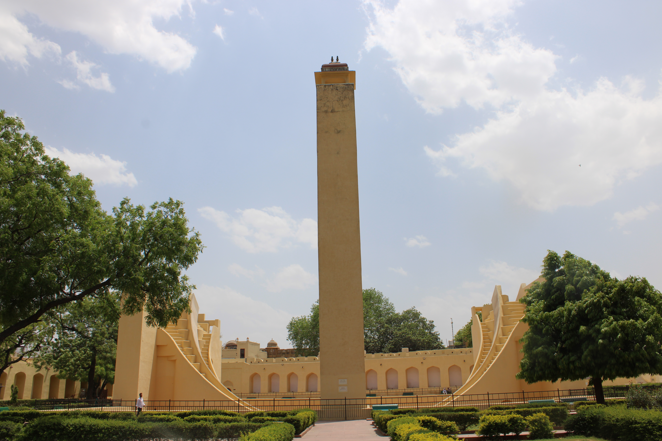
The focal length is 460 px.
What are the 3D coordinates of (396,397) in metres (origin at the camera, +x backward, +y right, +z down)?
(-19.95, 2.80, 7.61)

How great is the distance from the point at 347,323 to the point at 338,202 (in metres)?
4.94

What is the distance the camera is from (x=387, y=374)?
102 feet

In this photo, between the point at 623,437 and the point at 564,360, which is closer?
the point at 623,437

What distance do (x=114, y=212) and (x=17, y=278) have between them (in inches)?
120

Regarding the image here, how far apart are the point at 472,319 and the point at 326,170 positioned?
13624 millimetres

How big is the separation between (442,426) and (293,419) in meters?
3.92

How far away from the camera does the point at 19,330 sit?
72.6 feet

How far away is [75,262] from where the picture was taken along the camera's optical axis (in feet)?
42.5

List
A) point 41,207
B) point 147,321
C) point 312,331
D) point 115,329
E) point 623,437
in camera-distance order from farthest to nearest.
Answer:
1. point 312,331
2. point 115,329
3. point 147,321
4. point 41,207
5. point 623,437

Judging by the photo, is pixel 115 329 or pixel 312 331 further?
pixel 312 331

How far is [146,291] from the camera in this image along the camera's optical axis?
13922 millimetres

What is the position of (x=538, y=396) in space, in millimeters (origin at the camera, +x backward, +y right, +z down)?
(-19516, 8747, 7413)

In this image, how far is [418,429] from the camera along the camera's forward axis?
332 inches

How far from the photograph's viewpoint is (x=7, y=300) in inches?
513

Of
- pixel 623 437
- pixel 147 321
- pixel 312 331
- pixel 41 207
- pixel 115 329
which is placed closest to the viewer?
pixel 623 437

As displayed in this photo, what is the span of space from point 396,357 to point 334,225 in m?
15.4

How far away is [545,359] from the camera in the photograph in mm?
14875

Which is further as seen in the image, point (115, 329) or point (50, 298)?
point (115, 329)

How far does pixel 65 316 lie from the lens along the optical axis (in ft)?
90.7

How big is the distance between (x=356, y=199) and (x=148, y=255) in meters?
8.68

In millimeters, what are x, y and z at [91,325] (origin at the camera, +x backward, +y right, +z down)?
(-28469, -14726, 6473)

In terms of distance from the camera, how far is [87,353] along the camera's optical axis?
91.0ft
